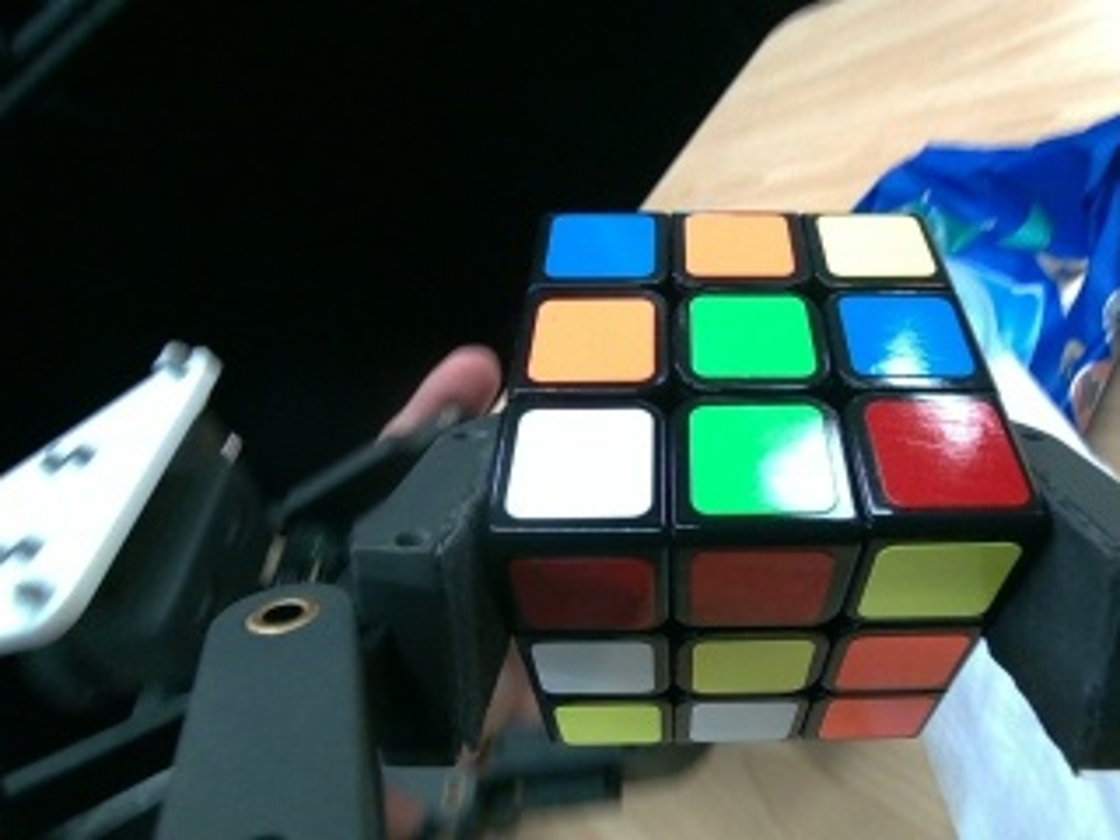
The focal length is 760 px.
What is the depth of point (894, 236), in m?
0.109
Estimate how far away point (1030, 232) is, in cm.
26.7
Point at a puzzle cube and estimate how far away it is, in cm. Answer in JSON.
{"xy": [750, 467], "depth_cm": 8.0}
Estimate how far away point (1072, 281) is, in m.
0.236
